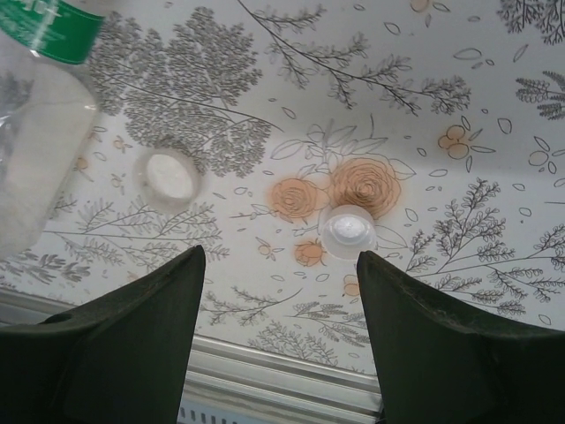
Relative to the gripper in the camera image, which side does the bottle at pixel [48, 103] occupy, right or left?
(A) left (B) right
Answer: (A) left
Sorting the white cap at pixel [348, 231] and the bottle at pixel [48, 103] by pixel row counted from the top, smallest first, which ends up first in the list: the bottle at pixel [48, 103] or the white cap at pixel [348, 231]?
(A) the bottle (B) the white cap
Answer: (A) the bottle
Scanning the photo from right to left, which object comes up first: the white cap at pixel [348, 231] or the bottle at pixel [48, 103]?
(A) the white cap (B) the bottle
Answer: (A) the white cap
